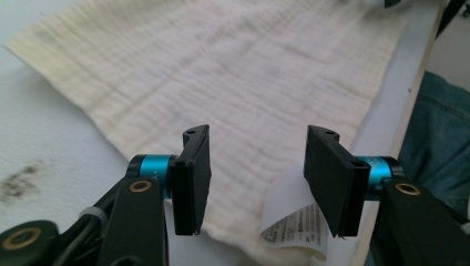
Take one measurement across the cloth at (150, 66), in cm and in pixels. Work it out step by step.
Physical size ≈ 25.0 cm
Endpoints: (39, 22), (346, 145)
Size in the image = √((346 - 39)² + (145 - 22)²) = 331 px
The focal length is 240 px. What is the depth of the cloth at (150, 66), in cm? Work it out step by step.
Distance from the camera = focal length × physical size / size in the image = 240 × 25.0 / 331 = 18.1 cm
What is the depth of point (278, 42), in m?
0.223
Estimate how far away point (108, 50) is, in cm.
19.9
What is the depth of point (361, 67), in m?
0.211
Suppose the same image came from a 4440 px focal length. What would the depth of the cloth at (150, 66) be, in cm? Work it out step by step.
Distance from the camera = focal length × physical size / size in the image = 4440 × 25.0 / 331 = 335.3 cm
